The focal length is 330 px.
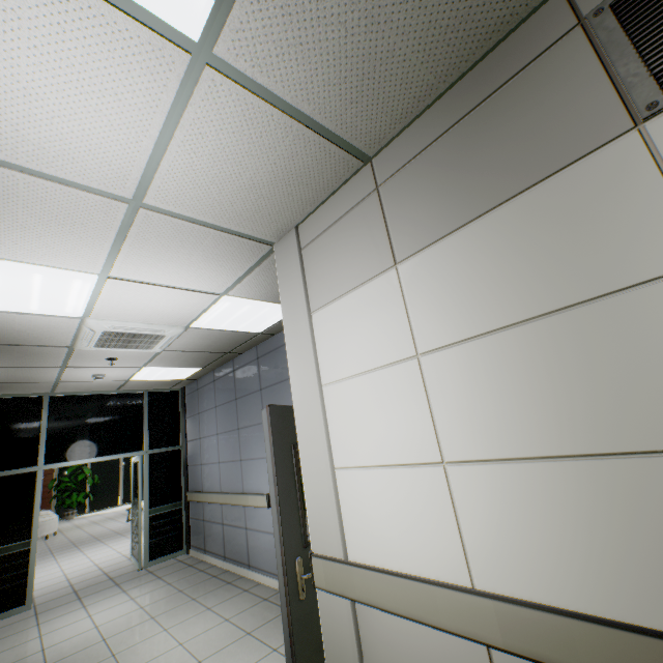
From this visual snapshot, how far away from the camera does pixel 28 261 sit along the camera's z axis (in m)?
2.33

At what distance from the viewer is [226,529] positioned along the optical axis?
5.48 meters

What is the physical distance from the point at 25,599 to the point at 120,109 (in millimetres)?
7226

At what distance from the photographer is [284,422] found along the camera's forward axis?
7.96ft

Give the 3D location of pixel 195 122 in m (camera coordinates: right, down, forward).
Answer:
(-0.64, -0.98, 1.55)

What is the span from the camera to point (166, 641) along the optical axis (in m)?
3.51

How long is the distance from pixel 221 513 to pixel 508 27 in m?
6.65

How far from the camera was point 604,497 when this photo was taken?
1.07 metres

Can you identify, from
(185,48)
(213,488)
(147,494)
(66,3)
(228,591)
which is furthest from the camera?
(147,494)

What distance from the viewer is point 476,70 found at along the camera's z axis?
59.8 inches

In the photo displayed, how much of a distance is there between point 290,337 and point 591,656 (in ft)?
6.51

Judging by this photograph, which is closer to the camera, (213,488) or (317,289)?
(317,289)

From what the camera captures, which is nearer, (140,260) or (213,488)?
(140,260)

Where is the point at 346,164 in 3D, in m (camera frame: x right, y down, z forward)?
(0.09, -0.98, 1.94)

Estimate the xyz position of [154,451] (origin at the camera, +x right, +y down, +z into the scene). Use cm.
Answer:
(-360, 244, 676)

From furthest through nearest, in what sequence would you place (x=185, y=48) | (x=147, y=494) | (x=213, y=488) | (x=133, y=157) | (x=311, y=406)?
(x=147, y=494) > (x=213, y=488) > (x=311, y=406) > (x=133, y=157) > (x=185, y=48)

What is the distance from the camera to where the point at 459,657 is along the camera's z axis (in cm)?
137

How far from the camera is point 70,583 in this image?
5.89 metres

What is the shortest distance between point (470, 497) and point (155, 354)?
4737 mm

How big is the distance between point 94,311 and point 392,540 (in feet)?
10.7

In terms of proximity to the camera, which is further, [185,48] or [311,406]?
[311,406]

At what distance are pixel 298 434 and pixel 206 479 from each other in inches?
195

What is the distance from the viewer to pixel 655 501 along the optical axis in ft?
3.24
